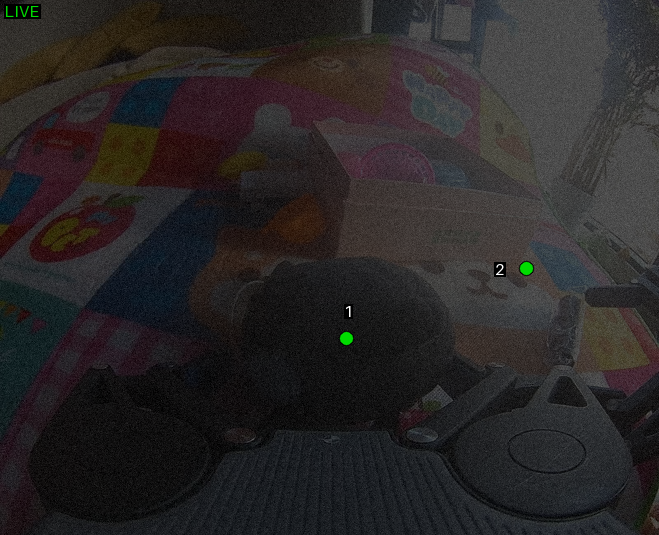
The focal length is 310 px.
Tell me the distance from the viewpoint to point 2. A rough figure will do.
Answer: 10 inches
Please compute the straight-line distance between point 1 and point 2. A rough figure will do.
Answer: 10 inches
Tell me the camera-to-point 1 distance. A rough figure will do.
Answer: 4 inches
